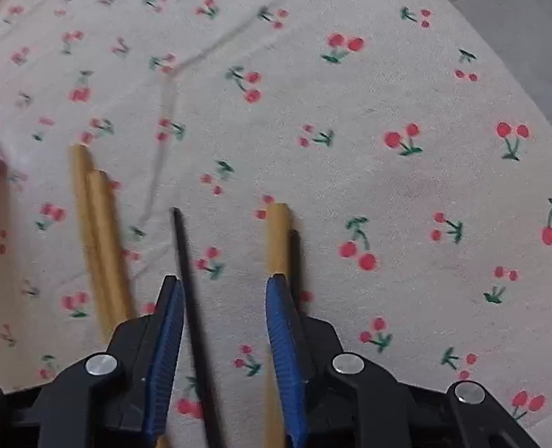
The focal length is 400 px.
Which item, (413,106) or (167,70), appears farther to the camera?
(167,70)

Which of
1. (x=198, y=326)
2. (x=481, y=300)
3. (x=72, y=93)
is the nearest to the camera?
(x=481, y=300)

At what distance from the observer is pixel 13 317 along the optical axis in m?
0.171

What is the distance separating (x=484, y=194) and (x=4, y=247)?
0.224 meters

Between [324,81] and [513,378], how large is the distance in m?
0.134

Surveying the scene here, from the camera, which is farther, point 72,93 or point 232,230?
point 72,93

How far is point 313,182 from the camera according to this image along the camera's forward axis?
0.146 meters

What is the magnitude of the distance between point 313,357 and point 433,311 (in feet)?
0.227

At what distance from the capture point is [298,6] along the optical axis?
155mm

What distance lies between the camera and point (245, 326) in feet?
0.478

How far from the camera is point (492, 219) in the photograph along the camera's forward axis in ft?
0.425

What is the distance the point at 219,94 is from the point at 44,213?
4.07 inches

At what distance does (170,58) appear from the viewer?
16.6 cm

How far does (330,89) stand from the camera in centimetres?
14.8

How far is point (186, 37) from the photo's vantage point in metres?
0.166

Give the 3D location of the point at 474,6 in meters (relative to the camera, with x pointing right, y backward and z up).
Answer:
(0.249, -0.391, 0.251)

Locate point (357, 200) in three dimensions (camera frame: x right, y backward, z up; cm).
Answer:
(2.9, -14.2, 0.8)

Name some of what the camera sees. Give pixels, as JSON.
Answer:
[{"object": "black chopstick", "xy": [191, 275]}]
